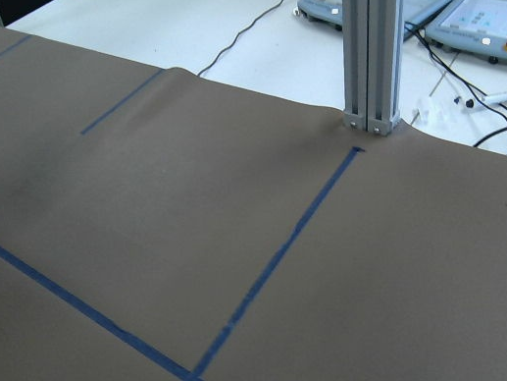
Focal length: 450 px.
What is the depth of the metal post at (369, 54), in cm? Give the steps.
Actual span ≈ 6.3 cm
Edge pixels: (344, 54), (400, 54)
Span in the image = 400 - 344 = 56 px
Distance from the camera = focal length × actual span / span in the image = 450 × 6.3 / 56 = 50.6 cm
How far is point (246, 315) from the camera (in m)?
0.443
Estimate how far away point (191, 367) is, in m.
0.415
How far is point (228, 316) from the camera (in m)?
0.445
